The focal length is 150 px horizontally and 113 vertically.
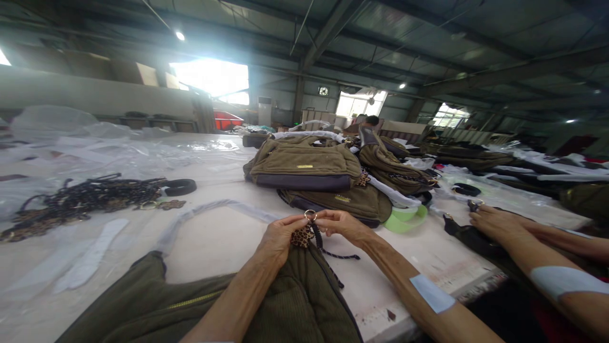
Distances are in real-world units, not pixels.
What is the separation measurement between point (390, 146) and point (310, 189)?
3.716ft

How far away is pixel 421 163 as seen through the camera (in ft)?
3.39

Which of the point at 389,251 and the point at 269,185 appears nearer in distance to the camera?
the point at 389,251

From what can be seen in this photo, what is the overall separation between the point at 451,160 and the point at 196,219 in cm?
159.2

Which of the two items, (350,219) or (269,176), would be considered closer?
(350,219)

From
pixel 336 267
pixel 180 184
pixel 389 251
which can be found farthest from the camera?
pixel 180 184

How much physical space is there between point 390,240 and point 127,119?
2.85 m

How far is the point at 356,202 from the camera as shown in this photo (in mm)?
428

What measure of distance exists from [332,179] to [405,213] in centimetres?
28.4

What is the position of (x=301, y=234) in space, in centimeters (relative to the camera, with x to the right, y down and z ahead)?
(-0.9, 17.2, 29.9)

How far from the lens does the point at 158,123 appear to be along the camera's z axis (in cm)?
186.9

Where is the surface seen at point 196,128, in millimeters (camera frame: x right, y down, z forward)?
(-1487, -759, 2027)

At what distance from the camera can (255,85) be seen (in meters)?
5.63

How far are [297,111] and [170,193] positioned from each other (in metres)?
7.18

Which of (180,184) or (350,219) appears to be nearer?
(350,219)

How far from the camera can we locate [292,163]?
1.478 ft

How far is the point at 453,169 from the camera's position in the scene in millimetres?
1017

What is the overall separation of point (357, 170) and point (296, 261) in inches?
12.02

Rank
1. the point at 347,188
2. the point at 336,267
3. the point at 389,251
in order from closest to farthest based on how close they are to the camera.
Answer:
the point at 389,251
the point at 336,267
the point at 347,188

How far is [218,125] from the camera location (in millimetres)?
4918

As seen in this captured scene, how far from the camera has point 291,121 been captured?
7877mm

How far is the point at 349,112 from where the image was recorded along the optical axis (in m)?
7.76

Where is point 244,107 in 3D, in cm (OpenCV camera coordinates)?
(-282.9, -385.3, 686.8)
